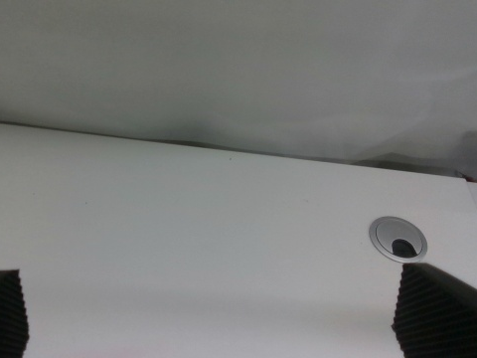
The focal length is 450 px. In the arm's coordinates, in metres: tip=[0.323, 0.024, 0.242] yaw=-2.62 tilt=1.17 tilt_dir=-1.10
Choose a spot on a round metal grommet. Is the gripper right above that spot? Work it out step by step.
Round metal grommet: pixel (397, 238)
Going straight down, the gripper lands: below the picture
Error right in the picture ≈ 0.214 m
Error up in the picture ≈ 0.218 m
Picture right, in the arm's axes = (cos(yaw), sin(yaw)) = (cos(-2.62), sin(-2.62)) = (-0.867, -0.498)
Picture up, in the arm's axes = (-sin(yaw), cos(yaw)) = (0.498, -0.867)
Move = error right · picture right + error up · picture up = 0.214 · (-0.867, -0.498) + 0.218 · (0.498, -0.867) = (-0.077, -0.296) m
Target = tip + move = (0.323, 0.024) + (-0.077, -0.296) = (0.246, -0.272) m
Length of the move = √((-0.077)² + (-0.296)²) = 0.306 m
Lined up (within 0.02 m)? 0.306 ≥ 0.02, so no
